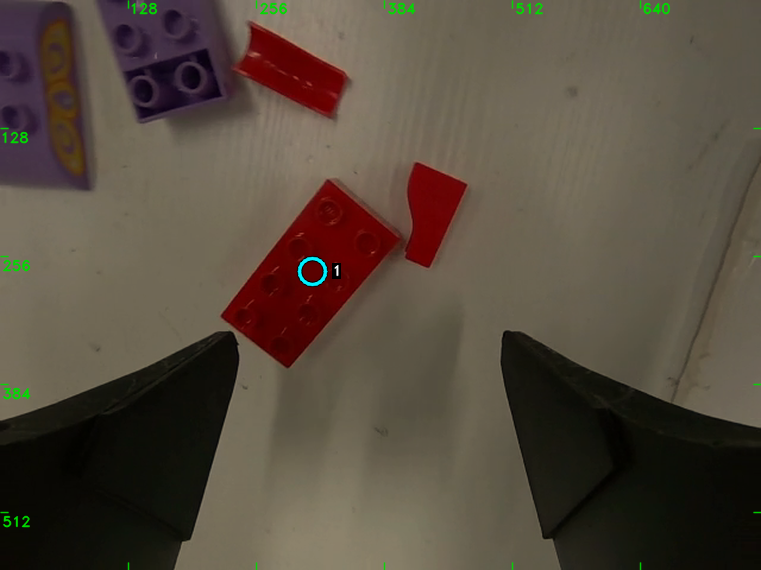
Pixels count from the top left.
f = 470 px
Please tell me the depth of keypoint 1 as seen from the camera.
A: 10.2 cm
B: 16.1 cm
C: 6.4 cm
B
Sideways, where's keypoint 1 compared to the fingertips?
left 1.9 cm
